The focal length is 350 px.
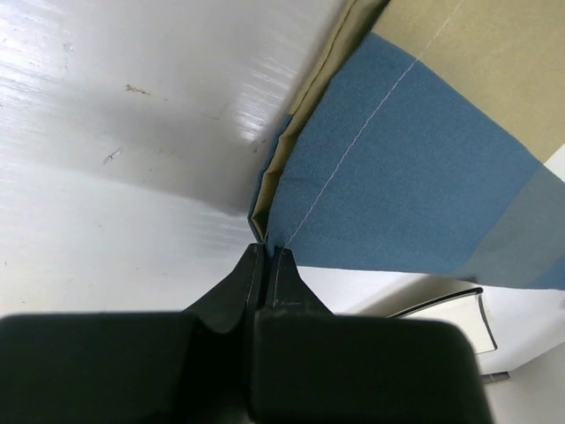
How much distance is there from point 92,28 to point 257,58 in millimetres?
45

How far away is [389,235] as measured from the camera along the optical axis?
190 millimetres

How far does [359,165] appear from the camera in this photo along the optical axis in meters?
0.147

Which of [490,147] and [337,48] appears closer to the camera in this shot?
[337,48]

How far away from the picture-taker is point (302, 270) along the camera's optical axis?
200mm

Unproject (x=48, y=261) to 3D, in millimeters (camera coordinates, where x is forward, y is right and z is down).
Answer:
(140, -96, 19)

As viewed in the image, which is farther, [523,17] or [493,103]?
[493,103]

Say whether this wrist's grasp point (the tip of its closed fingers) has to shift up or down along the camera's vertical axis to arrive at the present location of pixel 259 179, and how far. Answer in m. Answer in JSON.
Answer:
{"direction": "up", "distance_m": 0.031}

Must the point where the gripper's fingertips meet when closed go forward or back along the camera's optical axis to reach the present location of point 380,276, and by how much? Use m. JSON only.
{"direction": "forward", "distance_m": 0.083}

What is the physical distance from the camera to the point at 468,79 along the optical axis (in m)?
0.135

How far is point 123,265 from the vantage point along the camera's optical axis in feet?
0.506

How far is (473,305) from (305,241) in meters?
0.197

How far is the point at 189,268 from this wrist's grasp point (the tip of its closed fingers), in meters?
0.045

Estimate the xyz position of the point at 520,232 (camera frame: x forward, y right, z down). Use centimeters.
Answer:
(24.2, 16.7, 1.2)

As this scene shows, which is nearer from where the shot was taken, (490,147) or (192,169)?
(192,169)

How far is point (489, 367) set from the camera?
2.054ft

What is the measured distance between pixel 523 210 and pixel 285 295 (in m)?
0.205

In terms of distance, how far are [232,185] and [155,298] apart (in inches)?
3.17

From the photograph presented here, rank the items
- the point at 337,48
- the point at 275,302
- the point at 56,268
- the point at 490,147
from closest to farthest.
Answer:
1. the point at 275,302
2. the point at 337,48
3. the point at 56,268
4. the point at 490,147

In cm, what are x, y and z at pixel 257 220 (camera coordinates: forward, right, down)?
(14.8, -1.1, 0.2)

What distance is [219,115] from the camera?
0.117 meters

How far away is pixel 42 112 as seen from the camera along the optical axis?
3.94 inches

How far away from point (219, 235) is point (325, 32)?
9.4cm

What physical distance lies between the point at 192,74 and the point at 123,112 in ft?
0.081

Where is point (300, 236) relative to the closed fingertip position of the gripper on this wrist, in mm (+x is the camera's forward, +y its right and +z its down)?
(12, 14, -7)

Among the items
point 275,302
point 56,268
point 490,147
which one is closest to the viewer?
point 275,302

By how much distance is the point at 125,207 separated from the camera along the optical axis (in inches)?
5.21
